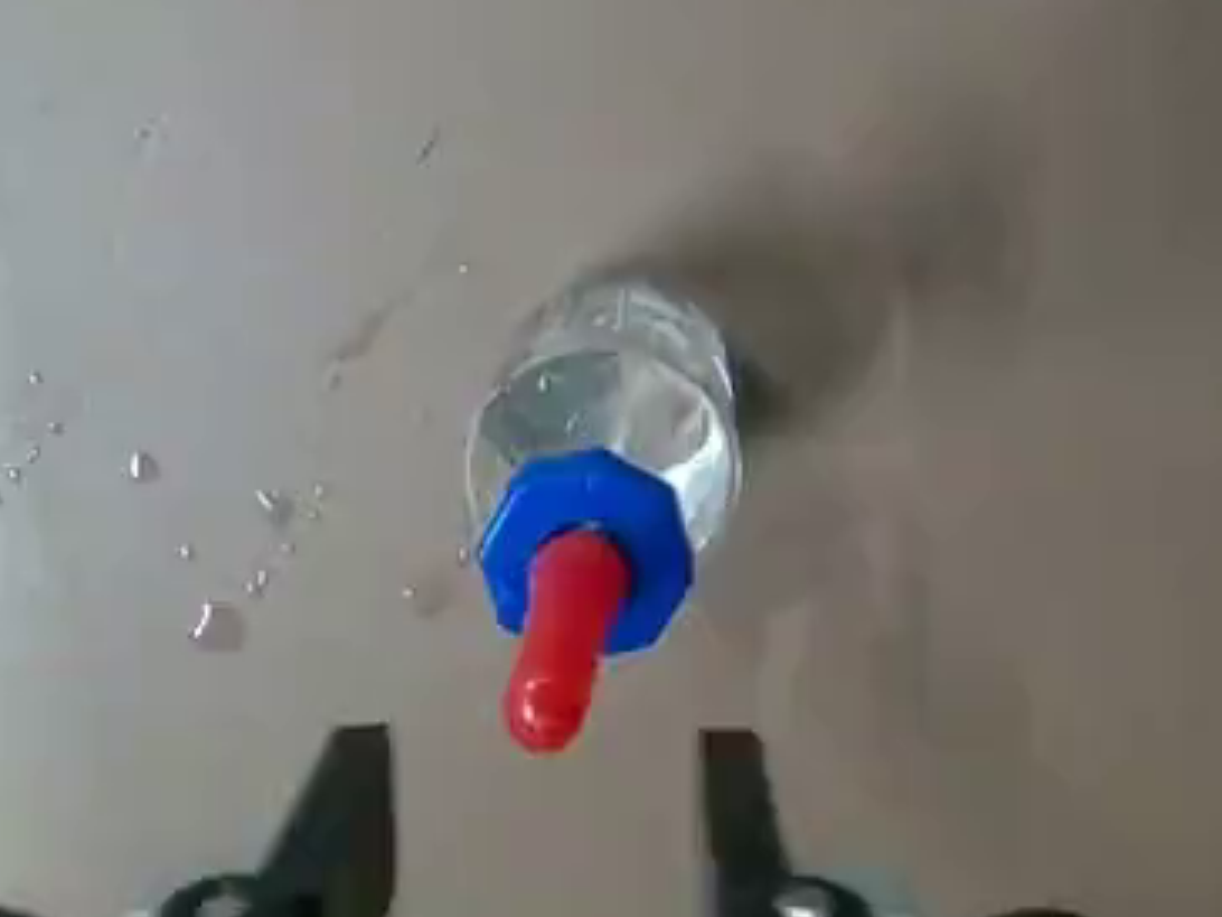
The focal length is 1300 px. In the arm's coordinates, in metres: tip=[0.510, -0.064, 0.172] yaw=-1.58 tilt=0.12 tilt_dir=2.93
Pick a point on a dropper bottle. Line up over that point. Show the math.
Dropper bottle: pixel (602, 468)
Spot straight below the gripper: (568, 667)
Offset right in the picture ≈ 0.004 m
Offset up in the picture ≈ 0.017 m
Picture right, in the arm's axes = (cos(yaw), sin(yaw)) = (cos(-1.58), sin(-1.58)) = (-0.009, -1.000)
Picture up, in the arm's axes = (-sin(yaw), cos(yaw)) = (1.000, -0.009)
Move = offset right × picture right + offset up × picture up = 0.004 × (-0.009, -1.000) + 0.017 × (1.000, -0.009) = (0.017, -0.004) m
Target = tip + move = (0.510, -0.064) + (0.017, -0.004) = (0.527, -0.068) m
Distance to move = √(0.017² + (-0.004)²) = 0.017 m
Already lined up (within 0.02 m)? 0.017 < 0.02, so yes
